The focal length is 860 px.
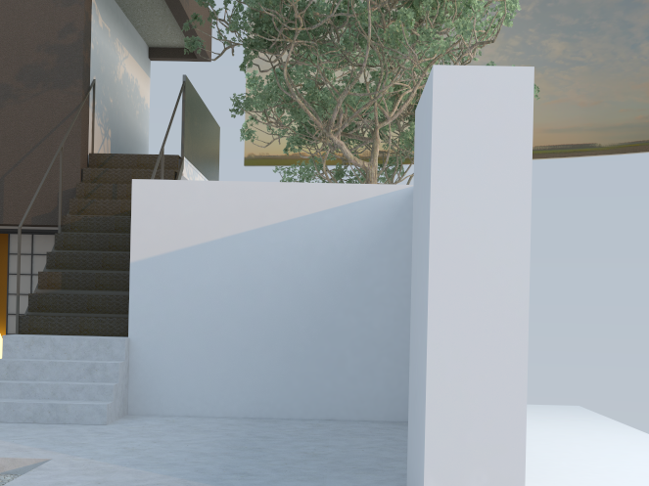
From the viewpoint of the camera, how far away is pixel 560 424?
45.4 ft

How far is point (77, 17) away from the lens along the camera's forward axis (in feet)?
34.8

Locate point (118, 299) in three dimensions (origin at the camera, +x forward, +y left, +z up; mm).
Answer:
(8631, 2058, -570)

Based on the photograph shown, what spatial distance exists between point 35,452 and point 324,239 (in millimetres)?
3387

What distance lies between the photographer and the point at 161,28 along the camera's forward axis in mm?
13197

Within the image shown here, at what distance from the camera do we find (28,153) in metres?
10.5

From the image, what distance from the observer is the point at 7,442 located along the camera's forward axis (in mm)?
6351

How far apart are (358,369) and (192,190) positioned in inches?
91.5

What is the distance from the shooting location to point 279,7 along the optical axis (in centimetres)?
978

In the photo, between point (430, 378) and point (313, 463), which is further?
point (313, 463)

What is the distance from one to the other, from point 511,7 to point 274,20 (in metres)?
2.72

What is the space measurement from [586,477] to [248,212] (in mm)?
4770

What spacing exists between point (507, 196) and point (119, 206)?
6609 millimetres

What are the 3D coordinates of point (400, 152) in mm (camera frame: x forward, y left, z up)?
(16598, -1452, 1720)

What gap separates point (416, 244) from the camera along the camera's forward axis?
4.86 meters

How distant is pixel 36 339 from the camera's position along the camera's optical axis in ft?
26.4

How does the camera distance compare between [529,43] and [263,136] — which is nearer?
[529,43]

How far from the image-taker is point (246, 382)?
8132mm

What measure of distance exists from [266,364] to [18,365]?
7.45 ft

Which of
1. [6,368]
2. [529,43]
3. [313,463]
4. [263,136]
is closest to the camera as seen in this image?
[313,463]

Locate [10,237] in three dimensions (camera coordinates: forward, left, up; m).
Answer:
(11.22, 4.07, 0.07)

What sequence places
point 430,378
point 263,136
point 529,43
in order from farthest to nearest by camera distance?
point 263,136
point 529,43
point 430,378
